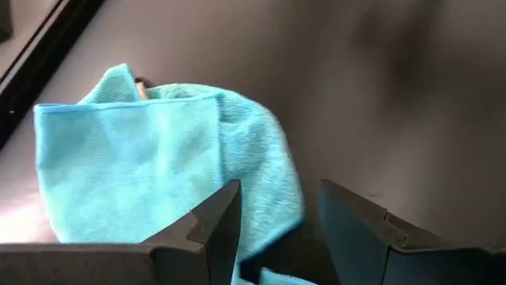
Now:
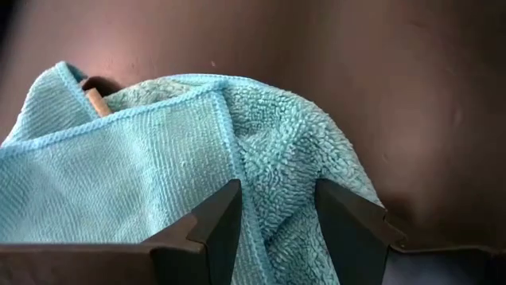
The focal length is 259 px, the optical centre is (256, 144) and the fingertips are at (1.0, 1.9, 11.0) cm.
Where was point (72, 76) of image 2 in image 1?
[130, 72]
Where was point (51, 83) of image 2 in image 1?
[117, 74]
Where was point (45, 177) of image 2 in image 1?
[102, 127]
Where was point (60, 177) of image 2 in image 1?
[110, 129]
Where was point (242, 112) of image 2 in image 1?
[227, 110]
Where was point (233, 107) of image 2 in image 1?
[222, 107]
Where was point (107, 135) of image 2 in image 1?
[144, 111]
